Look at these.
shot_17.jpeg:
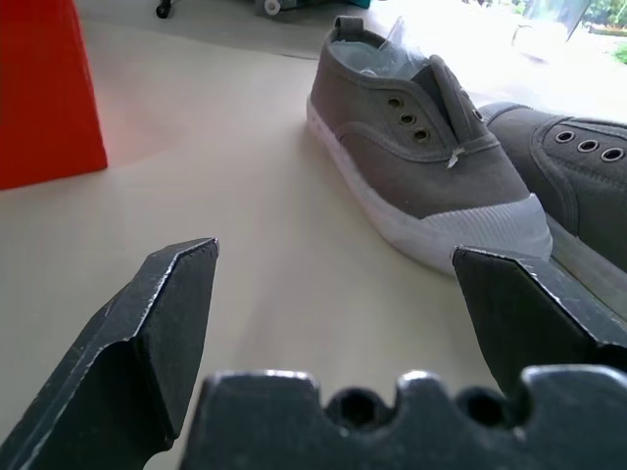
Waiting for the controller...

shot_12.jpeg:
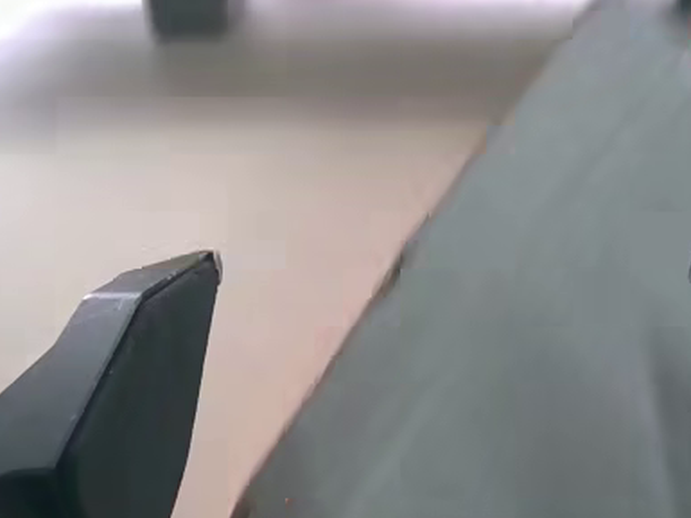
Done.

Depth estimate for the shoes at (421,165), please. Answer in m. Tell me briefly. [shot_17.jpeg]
Roughly 0.177 metres.

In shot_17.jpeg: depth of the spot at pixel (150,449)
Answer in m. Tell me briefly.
0.065 metres, roughly.

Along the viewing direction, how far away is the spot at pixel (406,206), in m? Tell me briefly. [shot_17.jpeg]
It's about 0.175 metres away.

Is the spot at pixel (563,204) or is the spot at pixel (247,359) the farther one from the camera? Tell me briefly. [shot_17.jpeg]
The spot at pixel (563,204) is further.

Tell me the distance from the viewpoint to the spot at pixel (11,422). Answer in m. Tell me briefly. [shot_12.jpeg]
Roughly 0.066 metres.

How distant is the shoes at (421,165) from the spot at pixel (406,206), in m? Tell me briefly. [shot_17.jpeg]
Close to 0.020 metres.

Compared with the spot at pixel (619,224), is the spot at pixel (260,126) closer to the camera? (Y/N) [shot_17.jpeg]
N

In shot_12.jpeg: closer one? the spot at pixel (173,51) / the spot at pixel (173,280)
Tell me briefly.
It's the spot at pixel (173,280).

